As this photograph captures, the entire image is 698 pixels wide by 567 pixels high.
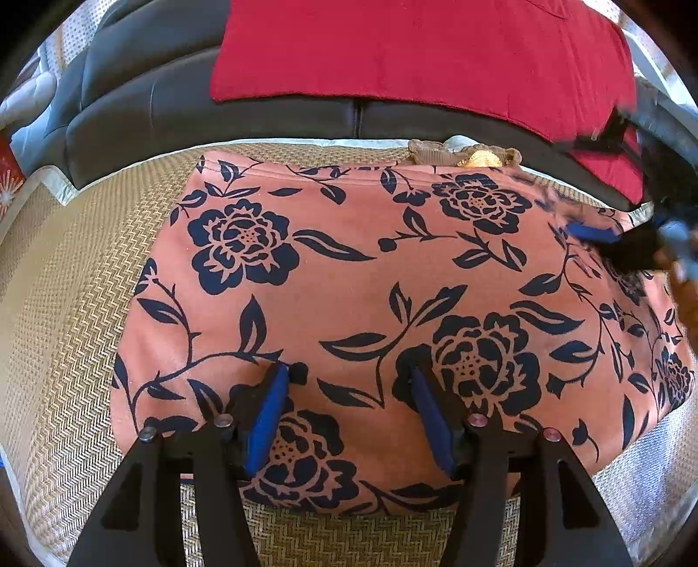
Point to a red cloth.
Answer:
(414, 56)

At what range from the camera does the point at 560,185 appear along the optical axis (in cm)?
31.2

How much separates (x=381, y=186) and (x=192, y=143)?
1.175 feet

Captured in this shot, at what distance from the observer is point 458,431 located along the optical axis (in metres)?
0.072

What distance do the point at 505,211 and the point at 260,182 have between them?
182 millimetres

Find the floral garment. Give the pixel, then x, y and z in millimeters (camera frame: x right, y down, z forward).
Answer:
(349,270), at (1, -14, 143)

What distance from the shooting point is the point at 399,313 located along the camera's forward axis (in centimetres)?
12.9

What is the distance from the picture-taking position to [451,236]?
155mm

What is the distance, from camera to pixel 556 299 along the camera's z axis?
0.406ft

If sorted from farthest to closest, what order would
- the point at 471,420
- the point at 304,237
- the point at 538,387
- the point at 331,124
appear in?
the point at 331,124 → the point at 304,237 → the point at 538,387 → the point at 471,420

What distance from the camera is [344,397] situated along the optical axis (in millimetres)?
108

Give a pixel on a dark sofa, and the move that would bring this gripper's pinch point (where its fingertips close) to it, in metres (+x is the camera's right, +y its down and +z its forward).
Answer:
[174, 113], offset (-0.278, -0.332, 0.158)

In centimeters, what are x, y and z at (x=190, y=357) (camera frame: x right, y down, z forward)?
(-7.6, 2.9, 11.3)

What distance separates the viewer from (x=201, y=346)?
117 millimetres

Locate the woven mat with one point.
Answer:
[65, 305]

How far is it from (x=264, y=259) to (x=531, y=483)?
0.160 m

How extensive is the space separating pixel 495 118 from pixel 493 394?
403 mm

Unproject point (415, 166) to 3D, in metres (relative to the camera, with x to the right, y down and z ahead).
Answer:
(0.059, -0.114, 0.208)

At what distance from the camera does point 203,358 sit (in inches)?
4.47

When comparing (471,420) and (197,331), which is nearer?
(471,420)

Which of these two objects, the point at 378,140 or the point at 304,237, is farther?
the point at 378,140
